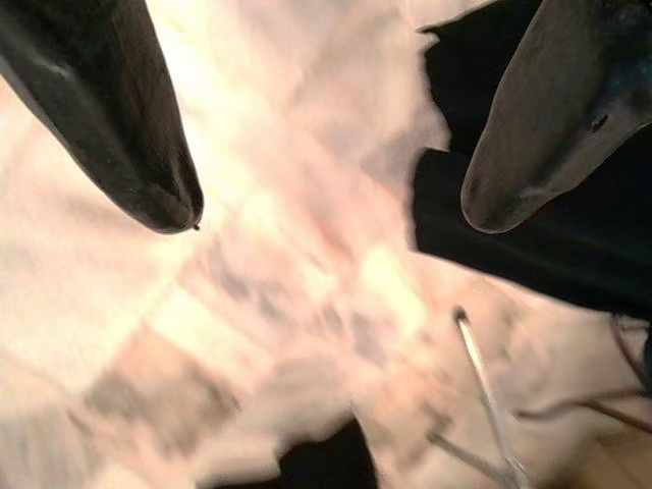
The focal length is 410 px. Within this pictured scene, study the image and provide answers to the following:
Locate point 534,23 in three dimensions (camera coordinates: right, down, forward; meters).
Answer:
(0.040, -0.044, 0.075)

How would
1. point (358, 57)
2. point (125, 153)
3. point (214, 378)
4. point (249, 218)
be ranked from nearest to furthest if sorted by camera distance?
point (125, 153)
point (358, 57)
point (249, 218)
point (214, 378)

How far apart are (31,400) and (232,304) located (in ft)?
1.517

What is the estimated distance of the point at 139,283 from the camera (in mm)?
756

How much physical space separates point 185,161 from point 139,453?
1069 mm

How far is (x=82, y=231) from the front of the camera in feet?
2.260

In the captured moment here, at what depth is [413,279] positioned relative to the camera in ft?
2.940

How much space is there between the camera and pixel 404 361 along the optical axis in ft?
3.303

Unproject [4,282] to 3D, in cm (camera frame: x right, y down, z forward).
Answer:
(-56.4, 5.0, 69.9)

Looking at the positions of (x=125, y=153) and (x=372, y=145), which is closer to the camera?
(x=125, y=153)

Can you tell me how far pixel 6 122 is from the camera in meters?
0.595

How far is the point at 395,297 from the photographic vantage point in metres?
0.907

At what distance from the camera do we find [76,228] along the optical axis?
68.5 cm

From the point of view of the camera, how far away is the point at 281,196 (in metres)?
0.748

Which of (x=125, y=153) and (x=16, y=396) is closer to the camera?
(x=125, y=153)

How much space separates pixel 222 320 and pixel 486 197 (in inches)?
31.29

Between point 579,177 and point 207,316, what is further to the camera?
point 207,316

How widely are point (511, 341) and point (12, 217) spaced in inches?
44.98

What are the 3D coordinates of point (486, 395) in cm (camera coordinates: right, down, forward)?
(35.1, 30.8, 86.6)

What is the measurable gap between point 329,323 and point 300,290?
0.113 meters

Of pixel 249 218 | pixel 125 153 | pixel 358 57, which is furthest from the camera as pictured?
pixel 249 218

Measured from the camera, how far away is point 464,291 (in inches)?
37.17

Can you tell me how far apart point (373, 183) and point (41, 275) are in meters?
0.629
